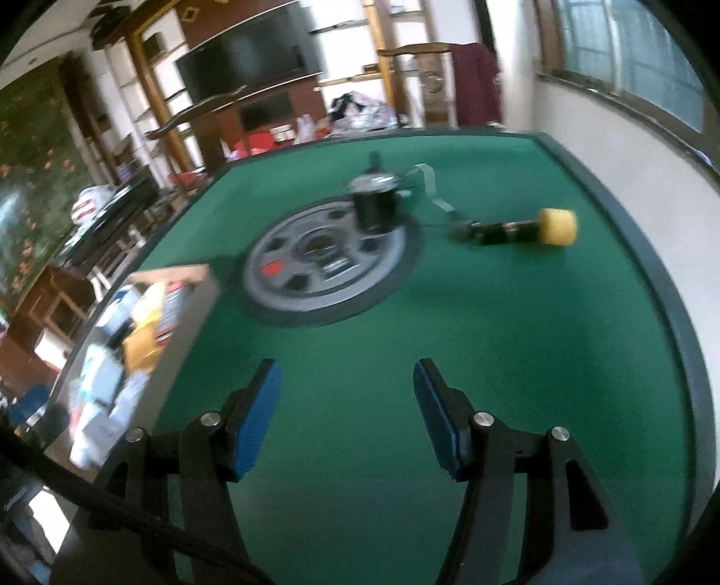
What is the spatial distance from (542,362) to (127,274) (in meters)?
0.625

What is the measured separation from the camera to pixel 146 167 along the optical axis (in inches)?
88.20

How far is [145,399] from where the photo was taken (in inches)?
7.30

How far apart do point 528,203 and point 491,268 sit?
0.145 m

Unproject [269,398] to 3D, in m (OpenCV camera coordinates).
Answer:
(-0.029, 0.039, 0.098)

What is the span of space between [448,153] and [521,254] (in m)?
0.284

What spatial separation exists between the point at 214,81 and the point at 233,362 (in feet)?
7.861

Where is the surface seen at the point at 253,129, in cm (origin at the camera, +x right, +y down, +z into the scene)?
(-78.7, -142.3, 196.4)

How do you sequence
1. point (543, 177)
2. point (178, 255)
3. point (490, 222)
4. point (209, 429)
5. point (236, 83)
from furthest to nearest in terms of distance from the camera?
point (236, 83) → point (178, 255) → point (543, 177) → point (490, 222) → point (209, 429)

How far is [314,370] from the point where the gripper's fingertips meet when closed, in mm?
86

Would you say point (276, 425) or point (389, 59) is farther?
point (389, 59)

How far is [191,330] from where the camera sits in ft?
0.833

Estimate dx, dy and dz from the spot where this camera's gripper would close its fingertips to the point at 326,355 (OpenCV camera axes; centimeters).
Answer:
(-1.6, 1.0, 8.6)

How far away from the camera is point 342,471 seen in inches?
6.01

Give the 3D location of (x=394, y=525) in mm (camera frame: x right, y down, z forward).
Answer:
(29, 135, 121)

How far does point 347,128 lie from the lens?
5.106 feet

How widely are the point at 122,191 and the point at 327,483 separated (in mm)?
1991

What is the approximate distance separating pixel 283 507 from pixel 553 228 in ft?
1.056

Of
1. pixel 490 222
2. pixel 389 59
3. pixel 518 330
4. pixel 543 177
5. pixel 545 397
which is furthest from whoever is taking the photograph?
pixel 389 59

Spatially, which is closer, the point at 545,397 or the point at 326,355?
the point at 545,397

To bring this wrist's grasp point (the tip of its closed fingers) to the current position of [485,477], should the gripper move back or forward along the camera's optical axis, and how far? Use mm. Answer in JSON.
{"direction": "back", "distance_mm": 79}

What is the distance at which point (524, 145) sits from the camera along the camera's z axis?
16.29 inches

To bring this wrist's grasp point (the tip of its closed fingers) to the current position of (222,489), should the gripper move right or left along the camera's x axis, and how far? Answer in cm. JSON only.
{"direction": "left", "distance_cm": 3.0}

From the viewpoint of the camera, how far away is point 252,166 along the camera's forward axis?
0.613m

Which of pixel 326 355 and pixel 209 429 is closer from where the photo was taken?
pixel 209 429

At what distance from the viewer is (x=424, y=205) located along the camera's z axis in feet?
1.059

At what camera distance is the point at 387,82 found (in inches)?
59.27
